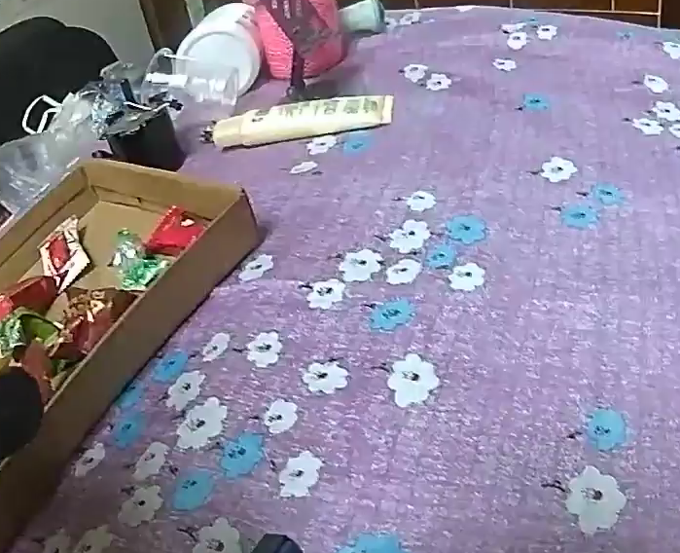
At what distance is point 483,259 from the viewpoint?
30.5 cm

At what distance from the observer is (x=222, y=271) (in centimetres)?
33.9

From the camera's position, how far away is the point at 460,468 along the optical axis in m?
0.216

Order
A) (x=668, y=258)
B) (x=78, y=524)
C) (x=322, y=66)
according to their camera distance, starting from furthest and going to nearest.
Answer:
(x=322, y=66)
(x=668, y=258)
(x=78, y=524)

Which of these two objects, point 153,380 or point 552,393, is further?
point 153,380

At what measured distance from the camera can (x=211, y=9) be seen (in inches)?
57.71

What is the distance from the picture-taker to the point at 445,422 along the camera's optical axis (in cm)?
23.5

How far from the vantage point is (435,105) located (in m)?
0.450

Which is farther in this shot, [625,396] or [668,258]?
[668,258]

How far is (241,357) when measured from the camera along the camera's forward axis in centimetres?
28.7

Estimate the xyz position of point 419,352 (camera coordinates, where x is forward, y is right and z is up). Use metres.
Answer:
(0.266, 0.036, -0.034)

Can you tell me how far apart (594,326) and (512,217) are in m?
0.095

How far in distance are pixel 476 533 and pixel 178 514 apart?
123 mm

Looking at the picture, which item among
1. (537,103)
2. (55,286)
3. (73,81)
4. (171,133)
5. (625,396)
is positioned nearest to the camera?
(625,396)

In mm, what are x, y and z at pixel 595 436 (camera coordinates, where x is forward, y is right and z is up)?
(209, 98, -61)

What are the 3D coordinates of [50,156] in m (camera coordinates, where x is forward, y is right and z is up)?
(1.122, -0.609, 0.261)

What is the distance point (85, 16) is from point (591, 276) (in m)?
1.806

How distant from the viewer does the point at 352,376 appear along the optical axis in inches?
10.46

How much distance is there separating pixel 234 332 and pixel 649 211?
0.236 m

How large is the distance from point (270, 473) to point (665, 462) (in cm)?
15.9

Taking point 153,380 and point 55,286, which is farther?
point 55,286

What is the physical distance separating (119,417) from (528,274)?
21.9 cm

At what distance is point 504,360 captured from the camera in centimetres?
25.1
